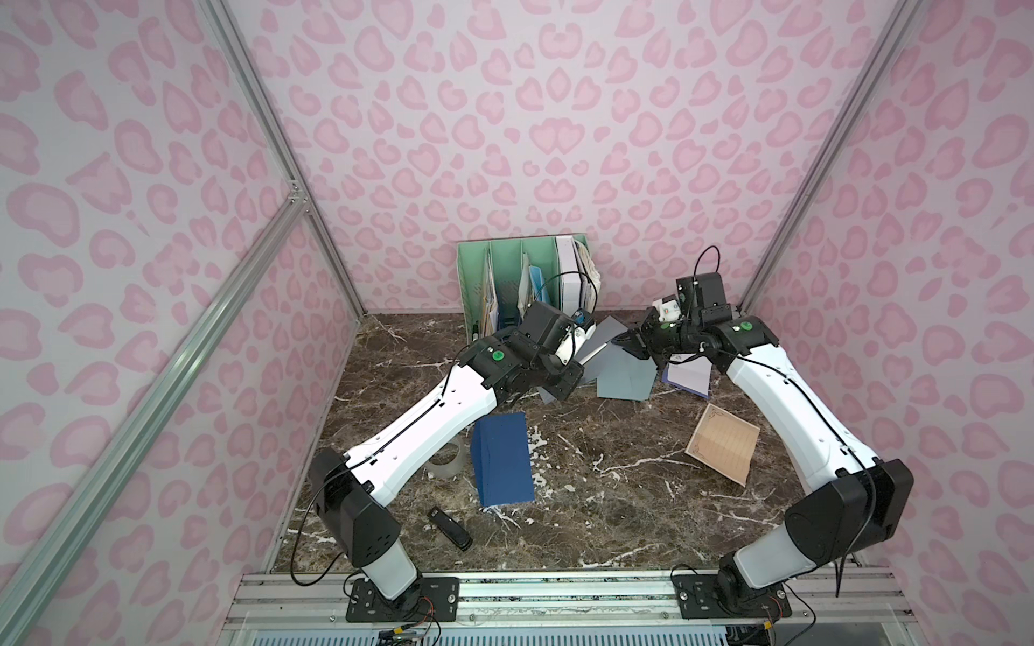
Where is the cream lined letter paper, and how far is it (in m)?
(721, 440), 0.956 m
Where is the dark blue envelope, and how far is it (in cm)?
(502, 465), 92.1 cm
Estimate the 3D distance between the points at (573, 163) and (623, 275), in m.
0.369
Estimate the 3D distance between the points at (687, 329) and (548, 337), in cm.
24.1
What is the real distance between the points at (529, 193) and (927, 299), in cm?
81.5
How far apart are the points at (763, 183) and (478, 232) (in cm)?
71.4
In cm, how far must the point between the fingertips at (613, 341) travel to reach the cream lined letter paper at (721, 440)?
40.8
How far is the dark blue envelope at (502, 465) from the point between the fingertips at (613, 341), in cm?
38.6
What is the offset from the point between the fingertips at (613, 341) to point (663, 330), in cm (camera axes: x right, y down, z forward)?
6.1, -1.7, -11.0
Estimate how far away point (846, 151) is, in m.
0.868
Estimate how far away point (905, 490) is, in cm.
42.8
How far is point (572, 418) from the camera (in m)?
1.000
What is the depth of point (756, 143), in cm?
90.3
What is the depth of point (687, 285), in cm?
62.4
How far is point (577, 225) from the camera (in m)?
1.060
